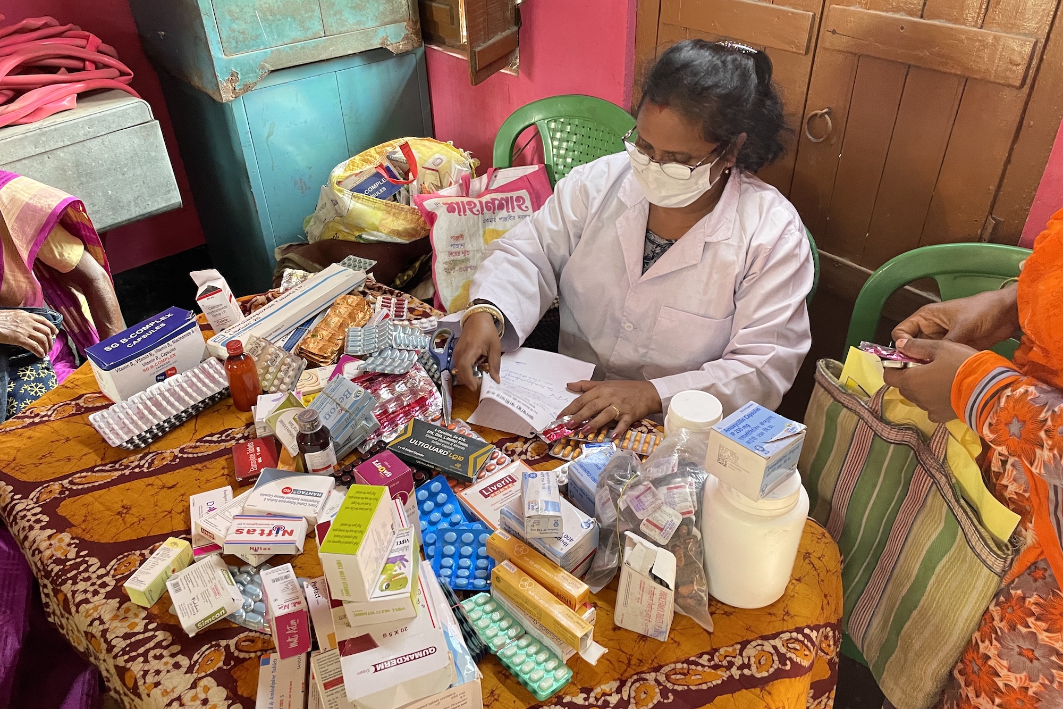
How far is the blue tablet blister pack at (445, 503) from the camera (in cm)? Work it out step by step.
Edge pixels: (431, 479), (455, 527)
Physical size ≈ 9.3 cm
Apparent size = √((455 - 431)² + (527 - 479)²) = 54 px
Focal length ≈ 700 px
Distance = focal length × physical size / apparent size = 700 × 9.3 / 54 = 120.6 cm
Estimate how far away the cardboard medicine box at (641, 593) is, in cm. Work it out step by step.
Edge pixels: (652, 543), (640, 633)
Physical size ≈ 12.6 cm
Apparent size = √((652 - 640)² + (633 - 543)²) = 91 px
Distance = focal length × physical size / apparent size = 700 × 12.6 / 91 = 96.9 cm
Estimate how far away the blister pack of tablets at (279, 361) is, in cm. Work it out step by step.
Edge pixels: (245, 345), (300, 375)
Physical size ≈ 13.7 cm
Apparent size = √((300 - 245)² + (375 - 345)²) = 63 px
Distance = focal length × physical size / apparent size = 700 × 13.7 / 63 = 152.2 cm
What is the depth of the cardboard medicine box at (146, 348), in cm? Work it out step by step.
Edge pixels: (96, 379), (200, 330)
Physical size ≈ 24.5 cm
Apparent size = √((200 - 96)² + (379 - 330)²) = 115 px
Distance = focal length × physical size / apparent size = 700 × 24.5 / 115 = 149.1 cm
